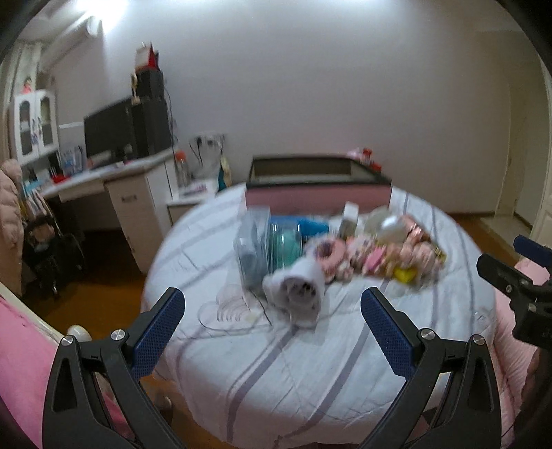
Question: Which has the lower depth value, point (222, 144) or point (319, 254)?
Answer: Point (319, 254) sits closer.

Question: Of point (222, 180) and point (280, 193), which sits deeper in the scene?
Answer: My answer is point (222, 180).

Question: Please tell me the depth of point (169, 299) as seen from the camera.
Answer: Maybe 0.093m.

Question: I want to know how far point (168, 80) is from the camera.
Answer: Roughly 1.110m from the viewpoint.

